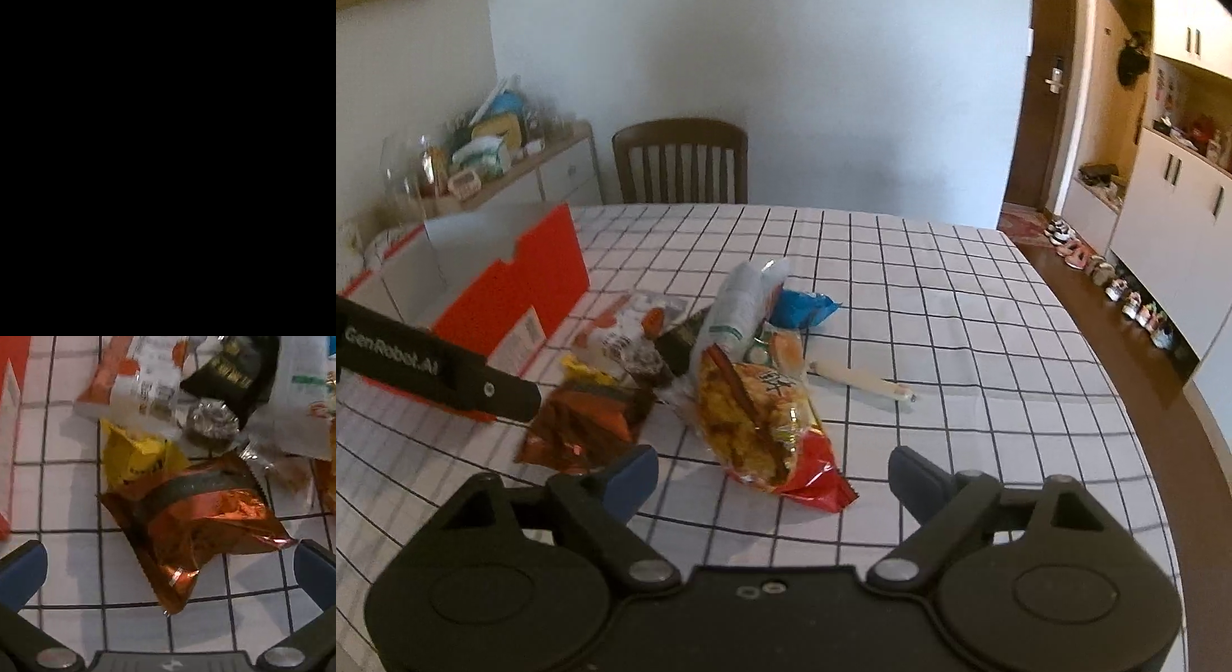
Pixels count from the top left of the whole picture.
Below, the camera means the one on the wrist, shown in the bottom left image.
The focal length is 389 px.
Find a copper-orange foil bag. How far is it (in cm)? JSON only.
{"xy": [202, 520], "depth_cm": 18.5}
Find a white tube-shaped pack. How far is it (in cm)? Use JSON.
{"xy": [300, 354], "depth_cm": 23.8}
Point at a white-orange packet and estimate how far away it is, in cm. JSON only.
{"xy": [139, 370], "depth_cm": 25.7}
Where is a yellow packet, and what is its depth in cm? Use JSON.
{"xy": [134, 458], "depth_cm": 21.6}
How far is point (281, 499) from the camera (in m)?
0.26
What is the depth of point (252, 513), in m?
0.20
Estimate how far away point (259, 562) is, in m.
0.23
